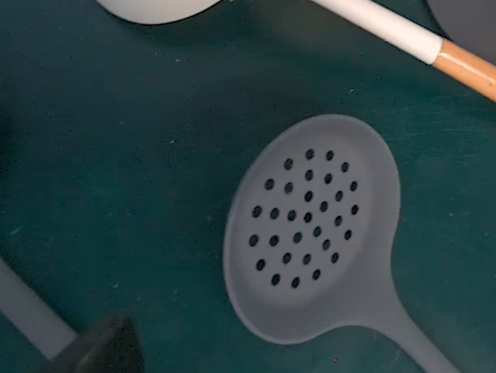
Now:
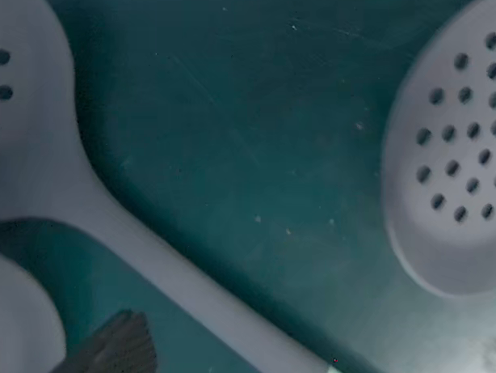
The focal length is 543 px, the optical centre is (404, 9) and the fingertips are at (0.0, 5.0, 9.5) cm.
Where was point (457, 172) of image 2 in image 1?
[277, 245]
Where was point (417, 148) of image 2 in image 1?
[251, 220]
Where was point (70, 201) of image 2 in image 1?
out of view
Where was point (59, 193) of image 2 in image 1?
out of view
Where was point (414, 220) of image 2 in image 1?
[244, 276]
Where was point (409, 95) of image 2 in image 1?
[250, 181]
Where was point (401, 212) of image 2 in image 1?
[236, 269]
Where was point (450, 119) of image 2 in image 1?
[276, 203]
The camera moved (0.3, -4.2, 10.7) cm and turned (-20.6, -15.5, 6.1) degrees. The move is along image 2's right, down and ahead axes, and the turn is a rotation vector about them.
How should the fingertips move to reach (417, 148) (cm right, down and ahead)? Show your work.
Same point in image 1: (251, 220)
Lens distortion: small, but non-square pixels can throw off triangulation
Depth ≈ 16.7 cm
Right of the camera ≈ 0.4 cm
Down from the camera ≈ 4.0 cm
Offset = (right, down, depth) − fingertips = (0.4, 4.0, 16.7) − (0.0, 5.0, 9.5) = (0.4, -1.0, 7.2) cm
Between the fingers? no
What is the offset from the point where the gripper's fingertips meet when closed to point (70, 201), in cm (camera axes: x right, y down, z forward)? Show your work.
Same point in image 1: out of view, so can't triangulate
Depth ≈ 18.4 cm
Right of the camera ≈ -11.3 cm
Down from the camera ≈ 6.0 cm
Offset = (right, down, depth) − fingertips = (-11.3, 6.0, 18.4) − (0.0, 5.0, 9.5) = (-11.3, 1.0, 8.9) cm
Between the fingers? no
